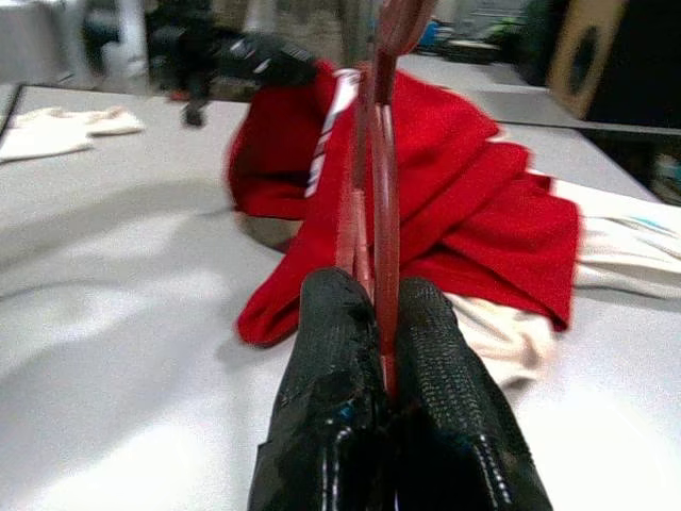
As far as I can tell, the spot at 594,332 is 28.4 centimetres from the camera.
The spot at 631,362 is more remote from the camera than the spot at 93,484 by 7.3 centimetres.
Between the spot at 248,368 and the spot at 524,258, the one closer to the camera is the spot at 248,368.
The distance from the camera to the spot at 341,108 comes out to 28.6 centimetres.
The camera is separated from the spot at 524,278 by 28.8 centimetres.
The direct distance between the spot at 341,108 and the spot at 524,278 works out to 16.7 centimetres.
